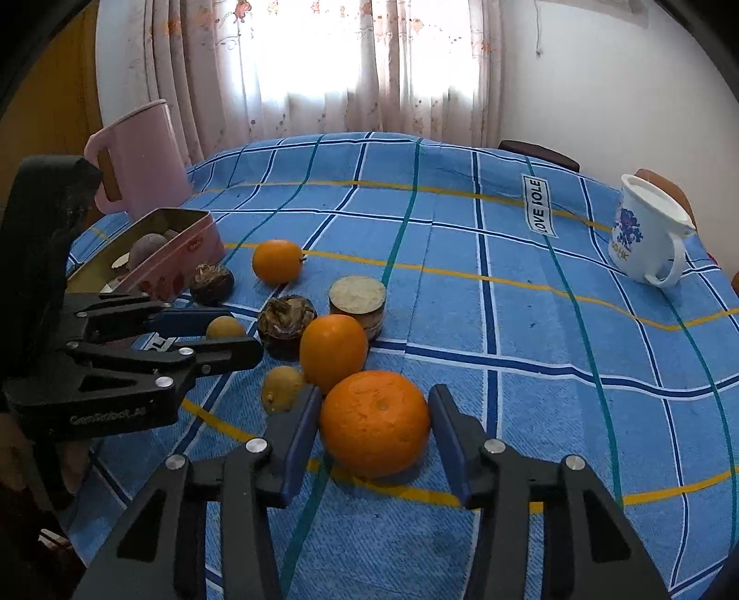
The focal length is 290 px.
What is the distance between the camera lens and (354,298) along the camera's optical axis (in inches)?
6.16

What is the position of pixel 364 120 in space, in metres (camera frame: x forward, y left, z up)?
(1.149, 0.039, 0.972)

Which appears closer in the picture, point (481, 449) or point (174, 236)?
point (481, 449)

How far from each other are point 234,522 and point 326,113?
1.390 metres

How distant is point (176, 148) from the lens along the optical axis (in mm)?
352

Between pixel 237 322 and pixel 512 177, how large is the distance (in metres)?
0.334

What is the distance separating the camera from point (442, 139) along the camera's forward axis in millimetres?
1615

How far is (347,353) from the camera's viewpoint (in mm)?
133

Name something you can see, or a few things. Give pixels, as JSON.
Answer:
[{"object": "pink jug", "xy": [143, 157]}, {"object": "white printed mug", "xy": [649, 236]}]

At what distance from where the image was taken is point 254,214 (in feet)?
1.020

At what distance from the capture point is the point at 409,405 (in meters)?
0.105

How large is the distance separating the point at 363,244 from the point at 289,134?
3.669 ft

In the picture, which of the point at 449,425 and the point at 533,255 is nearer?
the point at 449,425

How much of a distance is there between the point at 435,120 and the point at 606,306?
1.770 m

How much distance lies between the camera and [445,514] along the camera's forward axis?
97 millimetres

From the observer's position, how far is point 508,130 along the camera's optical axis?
179.6cm

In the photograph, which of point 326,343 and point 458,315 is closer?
point 326,343

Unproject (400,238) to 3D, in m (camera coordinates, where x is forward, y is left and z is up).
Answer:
(0.248, -0.025, 0.072)
